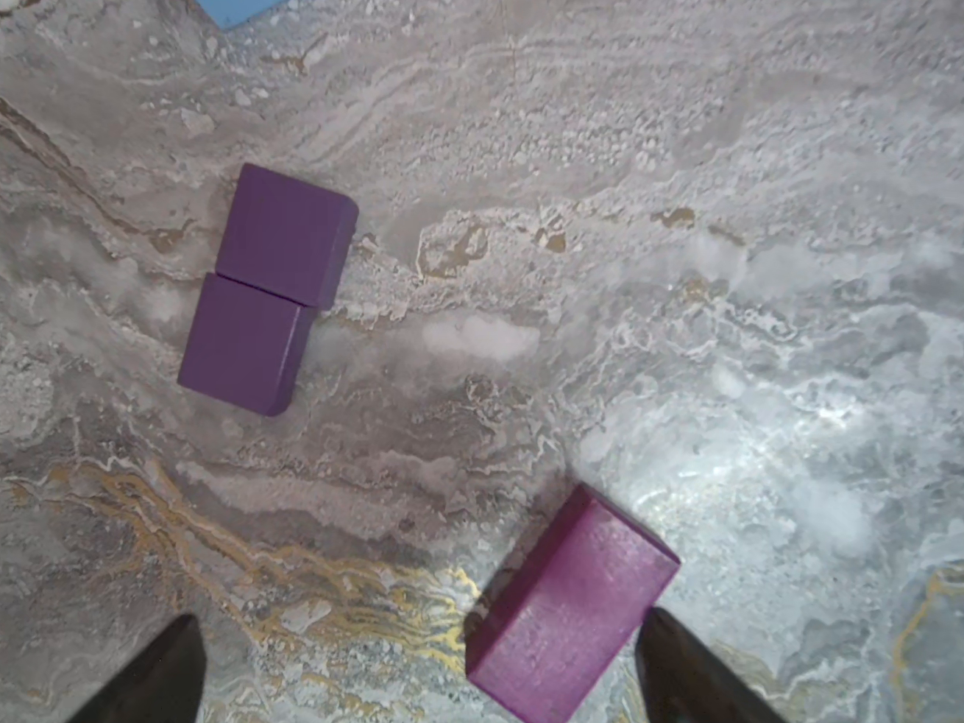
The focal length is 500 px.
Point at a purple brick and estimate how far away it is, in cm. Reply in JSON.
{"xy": [586, 586], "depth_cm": 13.1}
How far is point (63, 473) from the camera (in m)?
0.157
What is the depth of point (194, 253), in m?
0.150
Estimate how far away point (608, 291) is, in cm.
14.1
